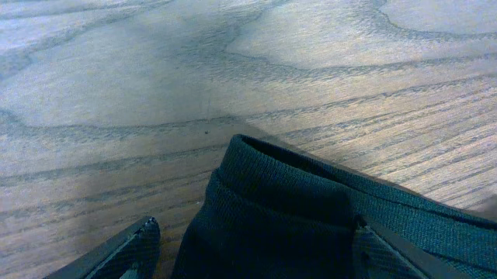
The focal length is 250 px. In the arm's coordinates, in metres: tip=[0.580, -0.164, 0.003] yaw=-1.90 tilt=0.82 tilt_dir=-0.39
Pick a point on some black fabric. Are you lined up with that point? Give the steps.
Black fabric: pixel (269, 231)
Where the gripper would land, going straight down: (247, 228)
Error right in the picture ≈ 0.009 m
Error up in the picture ≈ -0.001 m
Picture right, in the arm's axes = (cos(yaw), sin(yaw)) = (cos(-1.90), sin(-1.90)) = (-0.323, -0.946)
Picture up, in the arm's axes = (-sin(yaw), cos(yaw)) = (0.946, -0.323)
Move = error right × picture right + error up × picture up = 0.009 × (-0.323, -0.946) + (-0.001) × (0.946, -0.323) = (-0.004, -0.008) m
Goal = tip + move = (0.580, -0.164) + (-0.004, -0.008) = (0.576, -0.172) m
Distance to move = √((-0.004)² + (-0.008)²) = 0.009 m
Lined up (within 0.02 m)? 0.009 < 0.02, so yes
